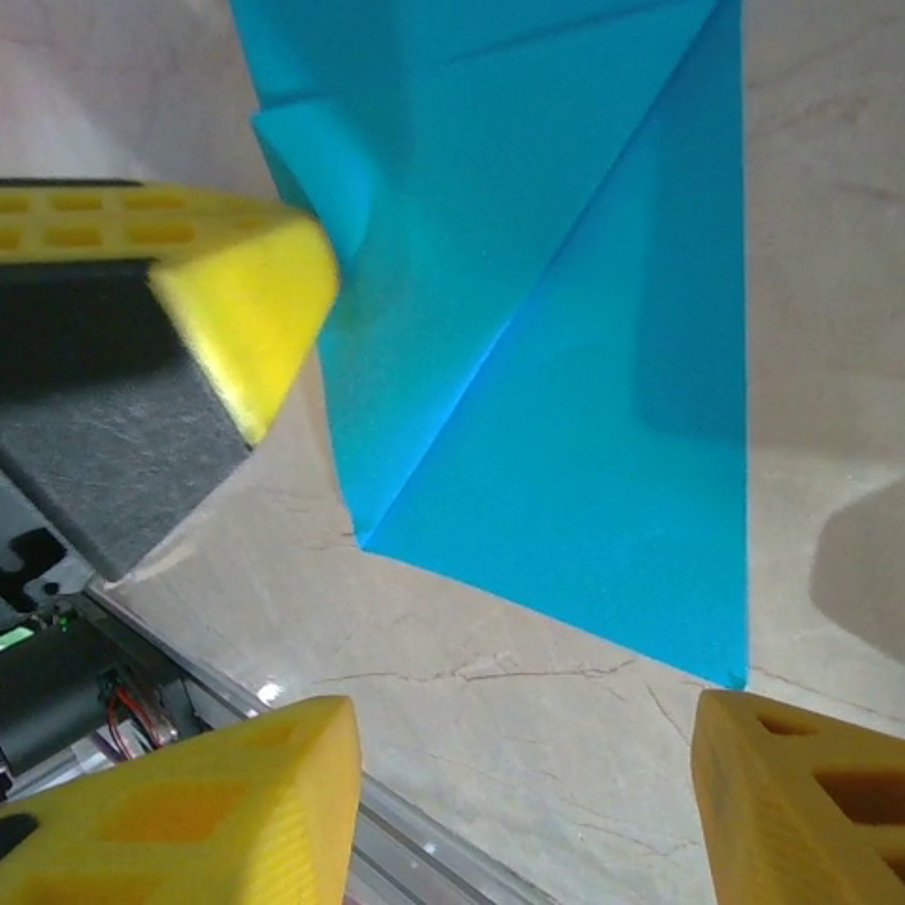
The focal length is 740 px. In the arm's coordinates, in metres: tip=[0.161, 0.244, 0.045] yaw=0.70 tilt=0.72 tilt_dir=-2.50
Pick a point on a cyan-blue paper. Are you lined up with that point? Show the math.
Cyan-blue paper: at (517, 170)
Where the gripper would land if lowered straight down: (675, 603)
Offset right in the picture ≈ -0.028 m
Offset up in the picture ≈ 0.064 m
Picture right, in the arm's axes = (cos(yaw), sin(yaw)) = (cos(0.70), sin(0.70)) = (0.765, 0.644)
Picture up, in the arm's axes = (-sin(yaw), cos(yaw)) = (-0.644, 0.765)
Move = offset right * picture right + offset up * picture up = -0.028 * (0.765, 0.644) + 0.064 * (-0.644, 0.765) = (-0.063, 0.031) m
New position = tip + move = (0.161, 0.244) + (-0.063, 0.031) = (0.098, 0.275) m
Length of the move = sqrt((-0.063)^2 + 0.031^2) = 0.070 m
Lined up (within 0.02 m)? 0.070 >= 0.02, so no
